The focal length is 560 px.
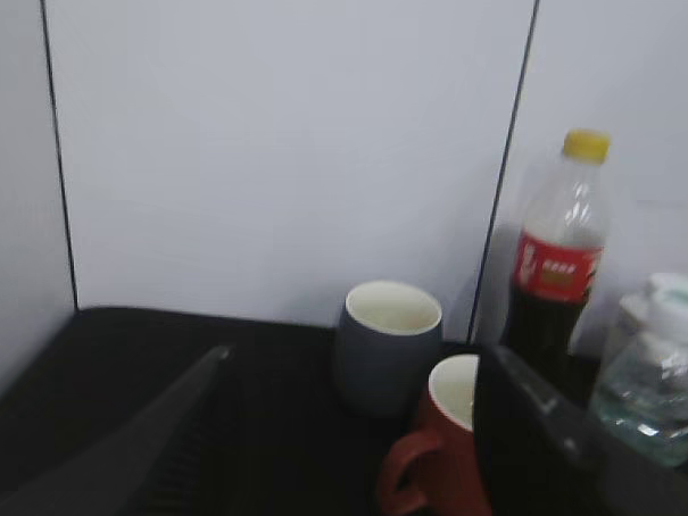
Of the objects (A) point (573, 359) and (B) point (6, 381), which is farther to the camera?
(A) point (573, 359)

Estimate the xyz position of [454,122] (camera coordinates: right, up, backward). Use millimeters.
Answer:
(96, 118, -480)

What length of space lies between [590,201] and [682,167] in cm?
12.5

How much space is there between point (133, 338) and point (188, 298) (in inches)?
2.68

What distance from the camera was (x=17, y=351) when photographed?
1.630 feet

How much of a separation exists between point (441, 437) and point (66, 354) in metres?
0.338

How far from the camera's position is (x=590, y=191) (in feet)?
1.401

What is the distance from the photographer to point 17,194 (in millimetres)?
472

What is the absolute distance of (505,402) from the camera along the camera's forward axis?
3.76 inches

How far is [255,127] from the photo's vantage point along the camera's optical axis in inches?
19.56

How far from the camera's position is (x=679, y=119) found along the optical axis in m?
0.468

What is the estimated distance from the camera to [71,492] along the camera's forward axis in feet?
0.213

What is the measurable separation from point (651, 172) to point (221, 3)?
393mm

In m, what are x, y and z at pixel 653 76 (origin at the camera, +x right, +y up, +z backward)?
(0.253, 0.149, -0.456)

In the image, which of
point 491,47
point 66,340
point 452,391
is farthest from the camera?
point 66,340

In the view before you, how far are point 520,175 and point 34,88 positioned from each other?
42.6 centimetres

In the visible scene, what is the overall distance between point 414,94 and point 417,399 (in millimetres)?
252

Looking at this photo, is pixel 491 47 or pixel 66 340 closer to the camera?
pixel 491 47

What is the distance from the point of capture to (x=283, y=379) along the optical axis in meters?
0.485

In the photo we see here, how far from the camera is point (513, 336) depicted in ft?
1.528

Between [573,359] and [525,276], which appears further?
[573,359]

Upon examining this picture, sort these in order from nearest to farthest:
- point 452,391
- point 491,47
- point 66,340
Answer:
point 452,391
point 491,47
point 66,340

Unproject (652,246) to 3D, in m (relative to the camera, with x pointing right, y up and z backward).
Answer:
(0.281, 0.011, -0.514)
